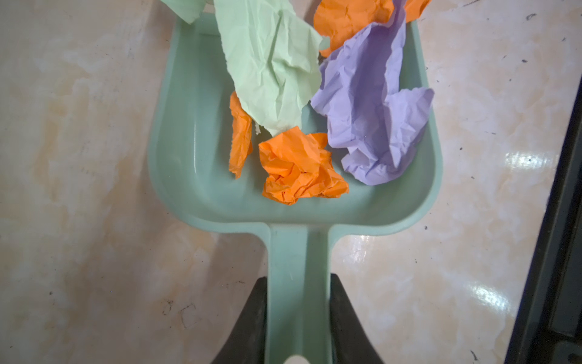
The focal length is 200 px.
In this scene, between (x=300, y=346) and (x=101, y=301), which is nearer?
(x=300, y=346)

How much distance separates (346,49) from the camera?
123 mm

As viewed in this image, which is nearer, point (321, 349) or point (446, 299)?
point (321, 349)

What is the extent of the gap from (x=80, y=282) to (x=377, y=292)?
0.655 ft

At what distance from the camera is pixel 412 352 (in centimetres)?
14.6

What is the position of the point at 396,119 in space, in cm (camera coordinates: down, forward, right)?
(-2.6, 10.6, 5.4)

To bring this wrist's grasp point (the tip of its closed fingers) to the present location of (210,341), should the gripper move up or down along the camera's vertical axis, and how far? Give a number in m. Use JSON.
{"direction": "down", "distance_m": 0.055}

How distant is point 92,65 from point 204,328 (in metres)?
0.179

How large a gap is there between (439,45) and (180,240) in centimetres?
22.2

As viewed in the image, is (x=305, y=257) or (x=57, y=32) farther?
(x=57, y=32)

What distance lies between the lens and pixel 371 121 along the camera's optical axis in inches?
4.92

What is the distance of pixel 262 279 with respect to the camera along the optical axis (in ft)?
0.289

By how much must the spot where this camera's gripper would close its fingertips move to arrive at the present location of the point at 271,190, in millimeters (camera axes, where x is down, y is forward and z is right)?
(-43, 14, -11)

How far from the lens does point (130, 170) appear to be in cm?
13.5

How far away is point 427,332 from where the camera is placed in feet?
0.480

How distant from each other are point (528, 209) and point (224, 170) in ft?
0.721

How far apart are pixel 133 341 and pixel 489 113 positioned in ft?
0.948

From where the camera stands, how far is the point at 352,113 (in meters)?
0.128

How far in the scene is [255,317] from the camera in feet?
0.231

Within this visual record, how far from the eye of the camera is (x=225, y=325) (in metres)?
0.138

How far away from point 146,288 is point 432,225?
0.661 feet

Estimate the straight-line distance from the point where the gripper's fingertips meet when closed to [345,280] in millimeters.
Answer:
64

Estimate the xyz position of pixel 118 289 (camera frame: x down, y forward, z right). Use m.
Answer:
(0.071, 0.134, -0.116)

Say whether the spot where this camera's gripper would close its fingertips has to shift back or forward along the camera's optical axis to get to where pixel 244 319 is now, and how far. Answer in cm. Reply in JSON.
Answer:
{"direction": "back", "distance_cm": 2.5}

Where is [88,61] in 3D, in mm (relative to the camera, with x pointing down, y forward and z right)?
(-69, 133, -135)
